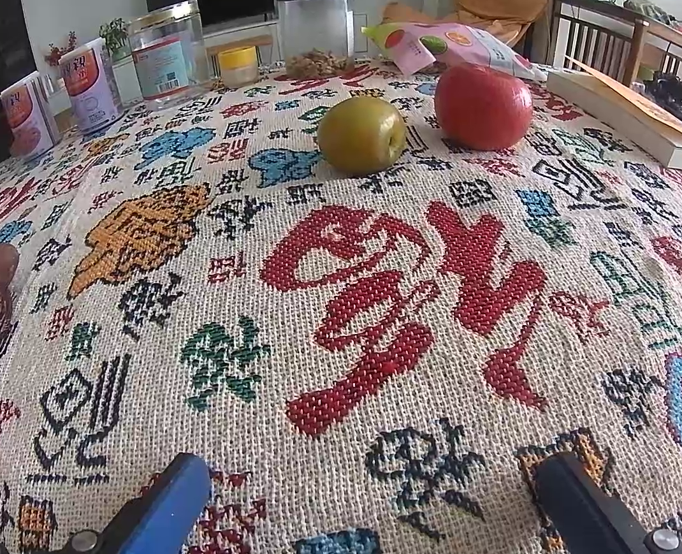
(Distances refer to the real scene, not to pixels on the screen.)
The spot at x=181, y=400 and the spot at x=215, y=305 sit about 1.8 inches from each other.
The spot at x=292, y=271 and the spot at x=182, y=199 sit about 4.3 inches from each other.
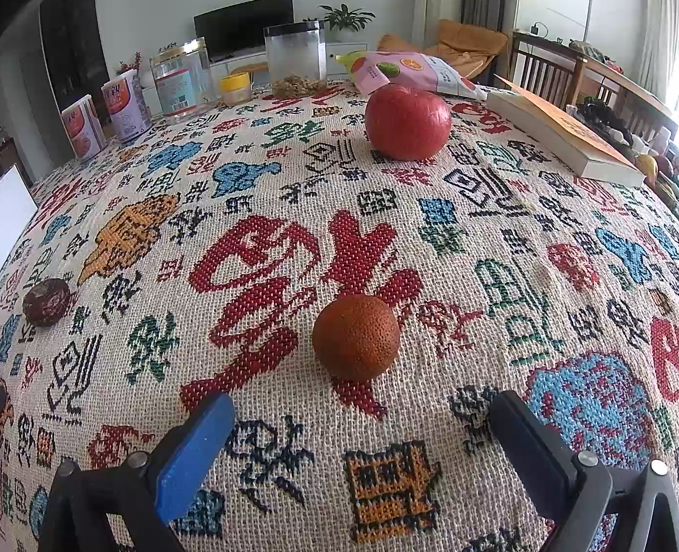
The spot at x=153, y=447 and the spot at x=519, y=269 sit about 8.0 inches from each other.
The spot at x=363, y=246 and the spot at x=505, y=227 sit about 3.6 inches from each other.
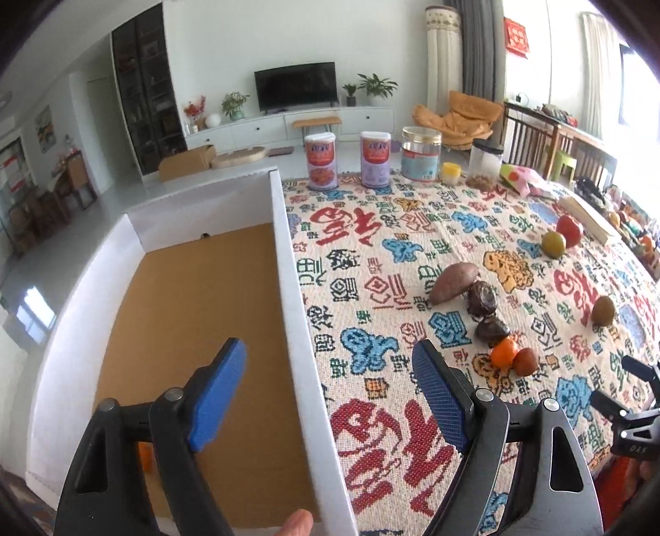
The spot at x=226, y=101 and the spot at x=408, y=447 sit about 122.6 inches from each other.
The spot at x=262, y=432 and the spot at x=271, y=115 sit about 113.0 inches from each other.
